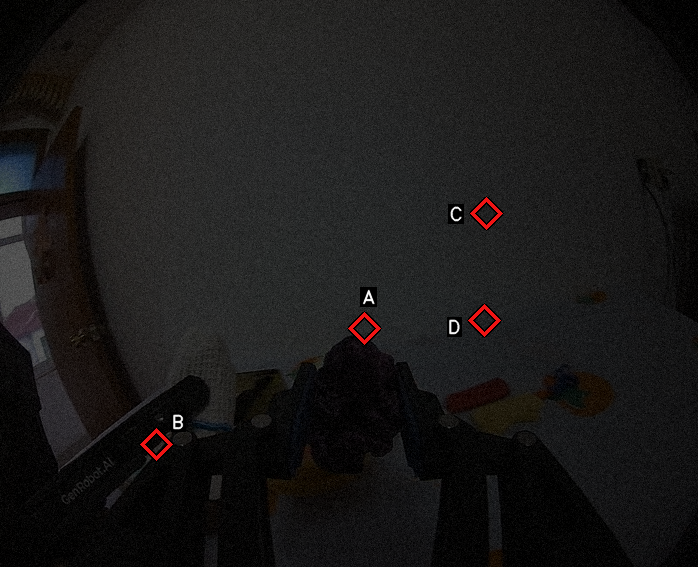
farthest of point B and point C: Point C.
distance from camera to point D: 48 centimetres.
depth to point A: 53 centimetres.
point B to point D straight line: 53 centimetres.
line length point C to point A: 32 centimetres.
